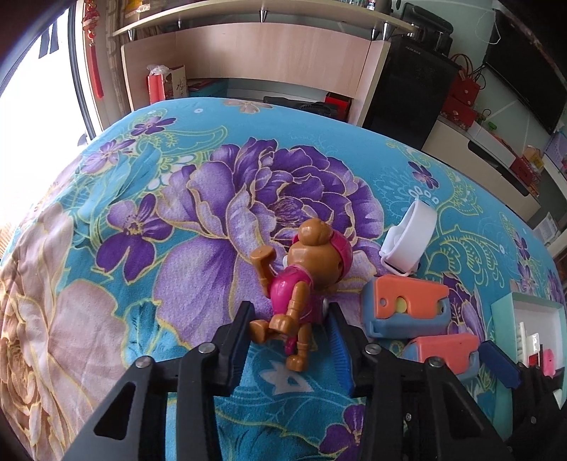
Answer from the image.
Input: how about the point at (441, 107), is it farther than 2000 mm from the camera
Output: Nope.
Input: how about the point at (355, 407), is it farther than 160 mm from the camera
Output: Nope.
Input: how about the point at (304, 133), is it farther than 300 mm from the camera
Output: Nope.
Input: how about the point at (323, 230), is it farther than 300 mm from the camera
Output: Nope.
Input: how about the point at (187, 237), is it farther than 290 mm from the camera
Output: Nope.
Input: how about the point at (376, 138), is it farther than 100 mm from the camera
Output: Yep.
